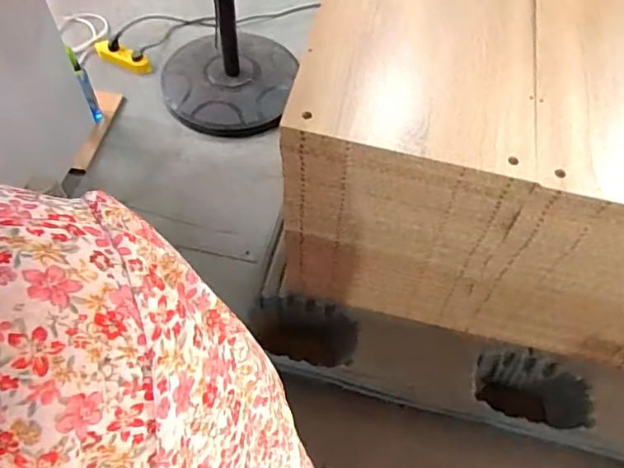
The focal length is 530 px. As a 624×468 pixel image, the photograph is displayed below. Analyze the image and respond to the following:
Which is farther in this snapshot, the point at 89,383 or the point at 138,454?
the point at 138,454

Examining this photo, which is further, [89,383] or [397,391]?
[397,391]

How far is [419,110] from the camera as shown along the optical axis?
743mm

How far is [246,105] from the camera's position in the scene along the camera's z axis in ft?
5.015

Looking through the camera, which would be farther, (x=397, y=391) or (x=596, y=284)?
(x=397, y=391)

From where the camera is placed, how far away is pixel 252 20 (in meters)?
1.791

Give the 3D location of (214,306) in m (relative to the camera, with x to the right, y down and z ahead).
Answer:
(-0.039, 0.029, 0.210)

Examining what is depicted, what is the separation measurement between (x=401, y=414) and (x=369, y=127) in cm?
70.4

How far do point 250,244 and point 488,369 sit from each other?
25.71 inches

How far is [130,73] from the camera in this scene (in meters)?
1.584

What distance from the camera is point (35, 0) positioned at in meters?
1.210

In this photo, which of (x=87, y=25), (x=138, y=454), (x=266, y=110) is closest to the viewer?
(x=138, y=454)

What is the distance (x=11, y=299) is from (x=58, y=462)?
4.8 cm

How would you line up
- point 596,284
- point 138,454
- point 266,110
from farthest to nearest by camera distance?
point 266,110 → point 596,284 → point 138,454

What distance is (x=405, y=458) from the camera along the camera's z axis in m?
1.128

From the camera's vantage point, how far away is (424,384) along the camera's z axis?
1.042 metres

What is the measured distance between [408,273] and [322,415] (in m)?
0.421

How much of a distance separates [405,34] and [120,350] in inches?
30.16

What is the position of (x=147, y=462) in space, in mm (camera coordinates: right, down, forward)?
(-57, 79, 182)

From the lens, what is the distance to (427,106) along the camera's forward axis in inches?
29.41

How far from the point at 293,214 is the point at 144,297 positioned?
709 millimetres

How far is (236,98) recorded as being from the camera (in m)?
1.534

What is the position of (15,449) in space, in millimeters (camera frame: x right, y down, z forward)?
(-82, 59, 145)
